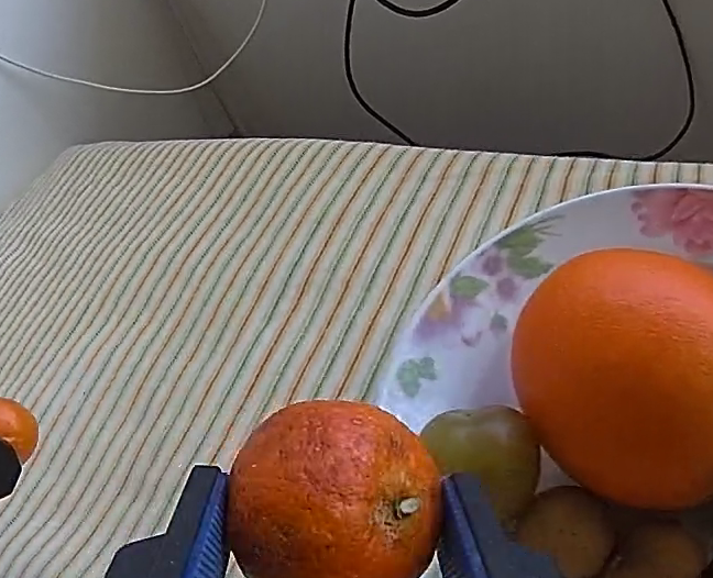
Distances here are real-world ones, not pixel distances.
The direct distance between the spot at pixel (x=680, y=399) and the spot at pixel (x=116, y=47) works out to 20.3 inches.
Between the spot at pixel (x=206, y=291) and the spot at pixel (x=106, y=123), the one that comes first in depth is the spot at pixel (x=206, y=291).
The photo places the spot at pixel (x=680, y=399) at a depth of 5.2 inches.
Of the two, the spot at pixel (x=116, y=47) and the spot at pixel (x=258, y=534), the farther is the spot at pixel (x=116, y=47).
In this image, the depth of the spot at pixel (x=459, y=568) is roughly 3.6 inches.
